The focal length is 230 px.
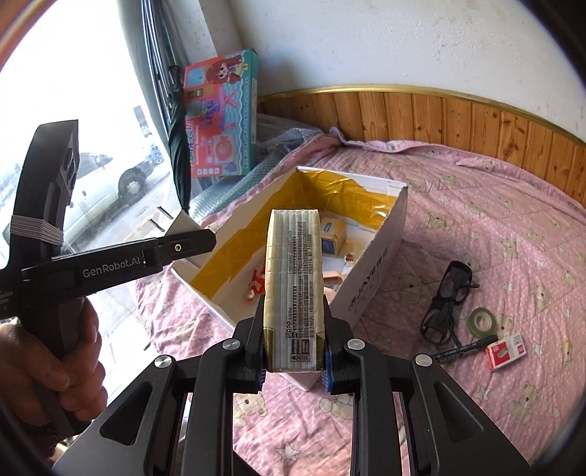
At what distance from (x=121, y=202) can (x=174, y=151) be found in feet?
12.902

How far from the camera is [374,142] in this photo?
0.655 m

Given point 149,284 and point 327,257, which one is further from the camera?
point 149,284

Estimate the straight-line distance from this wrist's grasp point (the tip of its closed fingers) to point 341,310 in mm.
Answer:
109

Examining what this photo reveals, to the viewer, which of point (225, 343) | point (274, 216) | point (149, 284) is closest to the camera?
point (225, 343)

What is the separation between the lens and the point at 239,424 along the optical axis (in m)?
0.216

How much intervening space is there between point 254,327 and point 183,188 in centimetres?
64.3

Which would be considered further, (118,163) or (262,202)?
(118,163)

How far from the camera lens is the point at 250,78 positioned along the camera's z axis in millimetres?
620

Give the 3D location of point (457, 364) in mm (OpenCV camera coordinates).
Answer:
(217, 158, 201)

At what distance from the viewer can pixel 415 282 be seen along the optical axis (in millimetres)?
316

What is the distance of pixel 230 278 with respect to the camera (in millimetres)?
388

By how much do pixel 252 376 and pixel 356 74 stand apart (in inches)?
30.94

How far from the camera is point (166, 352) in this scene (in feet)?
1.065

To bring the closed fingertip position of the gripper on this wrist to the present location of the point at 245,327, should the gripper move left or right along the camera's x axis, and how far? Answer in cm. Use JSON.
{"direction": "left", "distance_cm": 2.0}

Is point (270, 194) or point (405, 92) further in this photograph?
point (405, 92)

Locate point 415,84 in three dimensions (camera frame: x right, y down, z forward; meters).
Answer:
(0.361, -0.454, 0.454)

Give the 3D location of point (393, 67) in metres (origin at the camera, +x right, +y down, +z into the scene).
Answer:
(0.302, -0.510, 0.459)

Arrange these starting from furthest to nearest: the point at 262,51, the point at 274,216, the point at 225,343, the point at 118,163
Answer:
the point at 118,163 > the point at 262,51 > the point at 274,216 > the point at 225,343

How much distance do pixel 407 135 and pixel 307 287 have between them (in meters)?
0.705

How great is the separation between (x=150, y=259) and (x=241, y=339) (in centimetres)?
6.4

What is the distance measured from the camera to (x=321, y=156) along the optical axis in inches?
27.06

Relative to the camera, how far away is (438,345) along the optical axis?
23.0 centimetres

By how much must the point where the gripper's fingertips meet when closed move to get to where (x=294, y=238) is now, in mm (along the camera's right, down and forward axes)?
(1, -39, -28)

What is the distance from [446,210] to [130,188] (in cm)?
465.8

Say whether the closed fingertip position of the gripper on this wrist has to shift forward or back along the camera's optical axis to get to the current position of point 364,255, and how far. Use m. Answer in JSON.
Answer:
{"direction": "forward", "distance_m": 0.098}

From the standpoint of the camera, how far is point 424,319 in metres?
0.264
